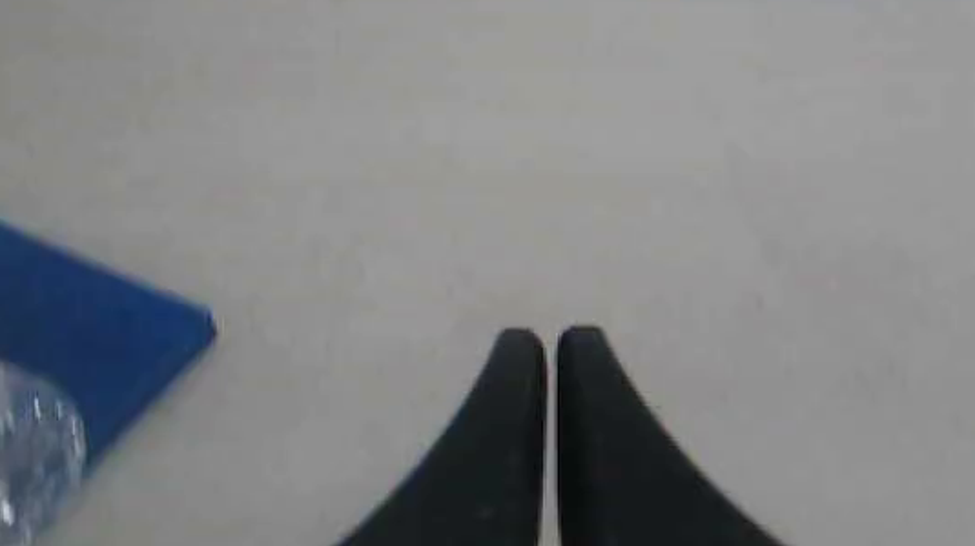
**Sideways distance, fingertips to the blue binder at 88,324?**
Left by 7.5 in.

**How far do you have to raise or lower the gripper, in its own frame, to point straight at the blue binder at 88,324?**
Down by 5.0 in.

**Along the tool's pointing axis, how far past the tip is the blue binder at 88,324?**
8.9 in.

